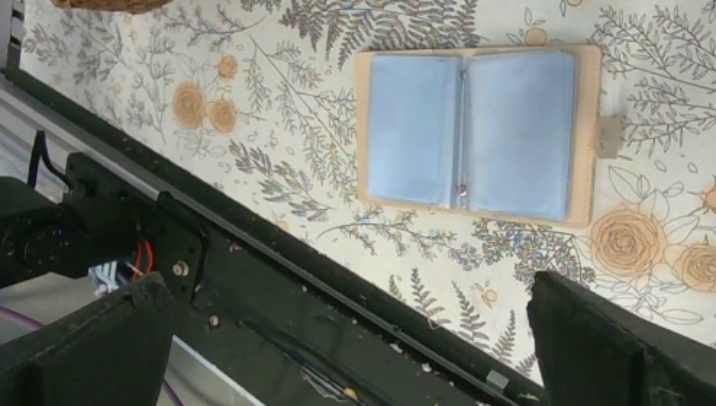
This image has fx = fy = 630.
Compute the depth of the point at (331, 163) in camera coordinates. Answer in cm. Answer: Somewhere near 45.8 cm.
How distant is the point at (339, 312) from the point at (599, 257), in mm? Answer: I'd say 196 mm.
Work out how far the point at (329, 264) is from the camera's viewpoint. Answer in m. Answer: Looks like 0.475 m.
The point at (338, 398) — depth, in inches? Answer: 19.0 in, roughly.
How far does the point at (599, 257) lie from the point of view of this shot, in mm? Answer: I'd estimate 364 mm.
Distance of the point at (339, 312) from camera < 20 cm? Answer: No
